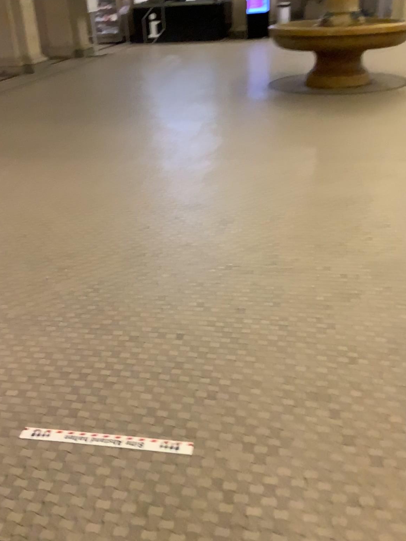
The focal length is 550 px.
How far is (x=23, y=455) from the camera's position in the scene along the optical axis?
1810 mm

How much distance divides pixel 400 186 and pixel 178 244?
1.75 meters

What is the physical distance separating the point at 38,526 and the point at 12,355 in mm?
889

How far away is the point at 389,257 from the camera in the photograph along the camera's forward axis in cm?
294

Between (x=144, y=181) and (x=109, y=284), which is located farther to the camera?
(x=144, y=181)

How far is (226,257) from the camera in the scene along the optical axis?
9.98ft

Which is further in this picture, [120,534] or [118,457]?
[118,457]

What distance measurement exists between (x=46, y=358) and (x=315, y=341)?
1109mm

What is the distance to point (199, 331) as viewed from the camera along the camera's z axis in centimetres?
241

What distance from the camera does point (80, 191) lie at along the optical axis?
13.6 ft

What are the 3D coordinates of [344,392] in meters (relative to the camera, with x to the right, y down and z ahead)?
(0.51, 0.44, 2.02)

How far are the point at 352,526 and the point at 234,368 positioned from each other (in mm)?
768

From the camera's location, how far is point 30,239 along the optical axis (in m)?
3.40

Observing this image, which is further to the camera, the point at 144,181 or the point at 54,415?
the point at 144,181

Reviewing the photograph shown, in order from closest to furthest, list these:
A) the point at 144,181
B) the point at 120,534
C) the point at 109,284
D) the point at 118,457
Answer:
the point at 120,534 < the point at 118,457 < the point at 109,284 < the point at 144,181

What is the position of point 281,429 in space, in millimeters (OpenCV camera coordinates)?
(261, 528, 1868)

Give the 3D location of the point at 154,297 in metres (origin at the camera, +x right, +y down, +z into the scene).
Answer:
(-0.23, 0.13, 2.69)

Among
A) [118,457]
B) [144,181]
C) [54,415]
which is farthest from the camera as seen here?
[144,181]

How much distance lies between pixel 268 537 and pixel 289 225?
7.06 ft

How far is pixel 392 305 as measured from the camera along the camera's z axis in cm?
251

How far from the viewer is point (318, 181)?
4101 millimetres

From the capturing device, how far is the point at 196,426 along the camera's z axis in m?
1.90

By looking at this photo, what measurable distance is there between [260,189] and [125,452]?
2.58 metres
